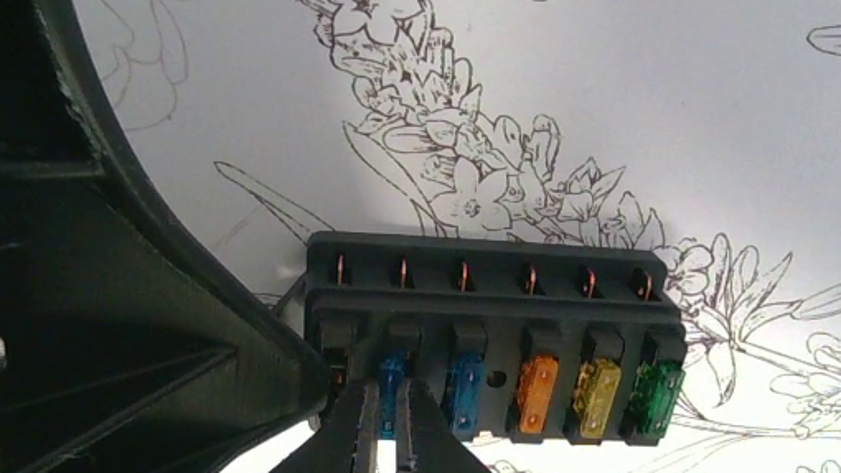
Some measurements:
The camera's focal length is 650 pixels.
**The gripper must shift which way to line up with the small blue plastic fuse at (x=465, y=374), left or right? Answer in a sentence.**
To center on the small blue plastic fuse at (x=465, y=374), the arm must translate right.

